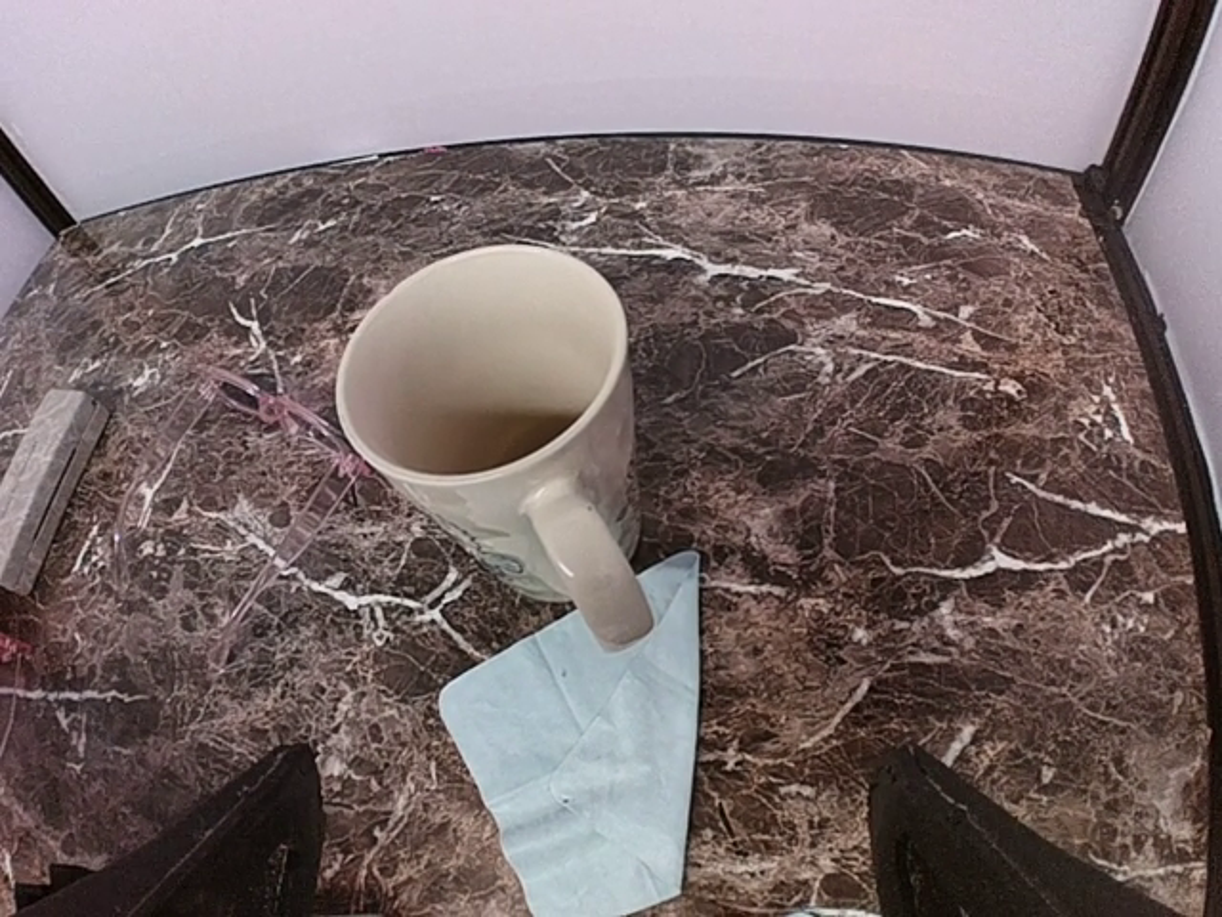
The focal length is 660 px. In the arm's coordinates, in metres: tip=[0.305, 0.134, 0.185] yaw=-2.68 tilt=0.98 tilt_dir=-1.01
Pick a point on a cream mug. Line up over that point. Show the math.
Cream mug: pixel (485, 383)
Going straight down, the gripper lands at: (657, 801)
Error right in the image ≈ -0.055 m
Error up in the image ≈ 0.149 m
Image right, in the arm's axes = (cos(yaw), sin(yaw)) = (cos(-2.68), sin(-2.68)) = (-0.895, -0.445)
Image up, in the arm's axes = (-sin(yaw), cos(yaw)) = (0.445, -0.895)
Move = error right × image right + error up × image up = -0.055 × (-0.895, -0.445) + 0.149 × (0.445, -0.895) = (0.116, -0.109) m
New position = tip + move = (0.305, 0.134) + (0.116, -0.109) = (0.421, 0.025) m
Distance to move = √(0.116² + (-0.109)²) = 0.159 m
Lined up before moving (within 0.02 m)? 0.159 ≥ 0.02, so no
